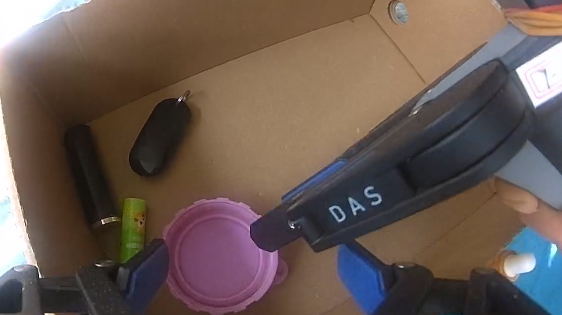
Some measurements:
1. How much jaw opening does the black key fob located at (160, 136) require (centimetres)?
Somewhere near 3.0 cm.
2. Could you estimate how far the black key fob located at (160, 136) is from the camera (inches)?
I'd say 10.3 in.
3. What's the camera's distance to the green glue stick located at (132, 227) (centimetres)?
Roughly 23.7 cm from the viewpoint.
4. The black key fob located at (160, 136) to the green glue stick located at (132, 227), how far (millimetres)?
I get 69 mm.
